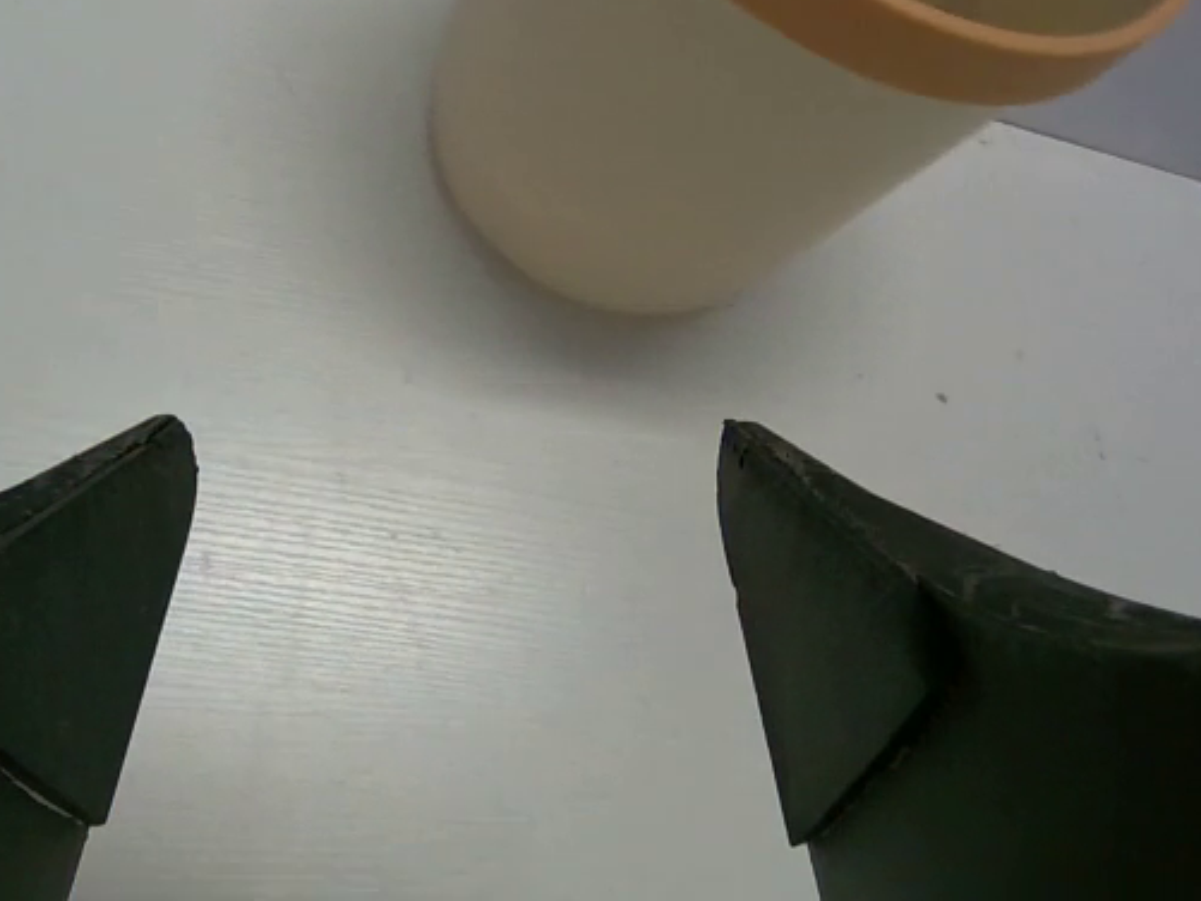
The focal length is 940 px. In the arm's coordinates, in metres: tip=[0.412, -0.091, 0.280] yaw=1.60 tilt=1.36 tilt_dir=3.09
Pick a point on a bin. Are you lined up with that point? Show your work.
Bin: at (696, 111)
Spot straight below the gripper: (259, 657)
Gap right in the picture ≈ 0.107 m
Gap up in the picture ≈ 0.157 m
Picture right, in the arm's axes = (cos(yaw), sin(yaw)) = (cos(1.60), sin(1.60)) = (-0.029, 1.000)
Picture up, in the arm's axes = (-sin(yaw), cos(yaw)) = (-1.000, -0.029)
Move = gap right × picture right + gap up × picture up = 0.107 × (-0.029, 1.000) + 0.157 × (-1.000, -0.029) = (-0.160, 0.102) m
Goal = tip + move = (0.412, -0.091) + (-0.160, 0.102) = (0.252, 0.011) m
Distance to move = √((-0.160)² + 0.102²) = 0.190 m
Lined up (within 0.02 m)? 0.190 ≥ 0.02, so no
